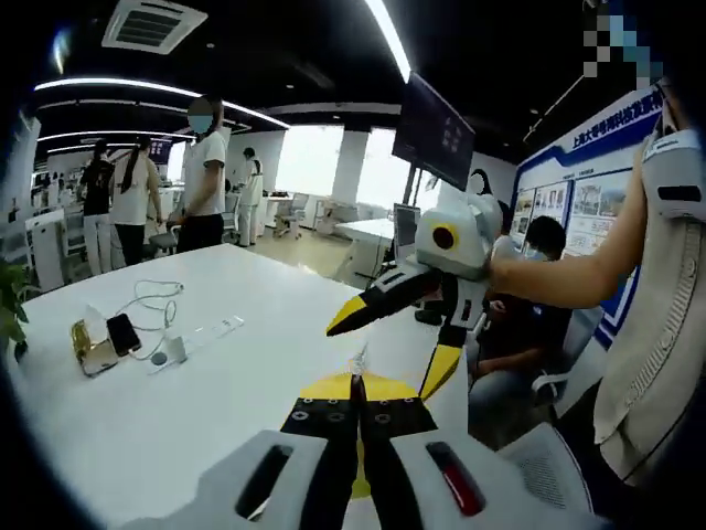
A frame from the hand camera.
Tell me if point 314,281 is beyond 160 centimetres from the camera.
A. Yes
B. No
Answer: B. No
